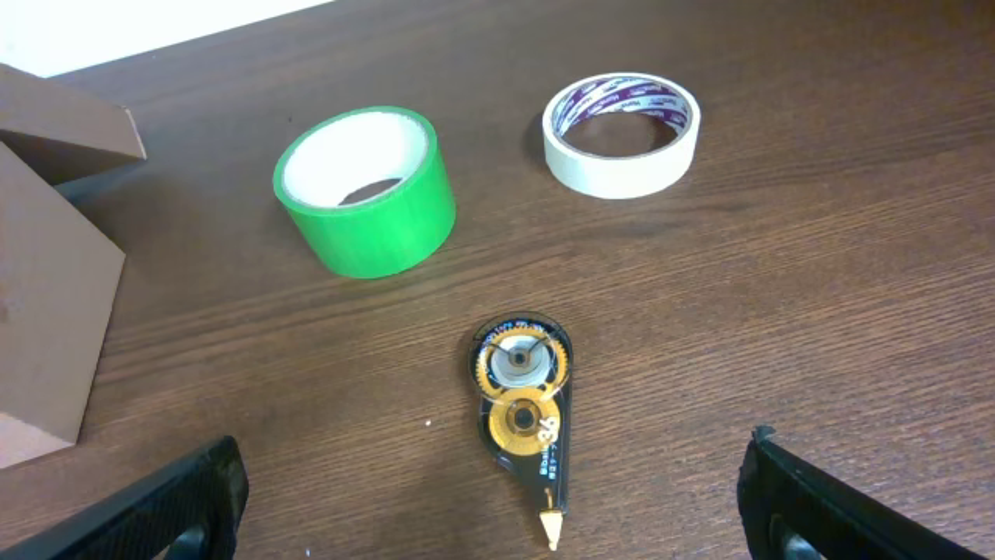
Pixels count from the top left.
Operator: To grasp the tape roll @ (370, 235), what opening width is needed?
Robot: 3.2 in
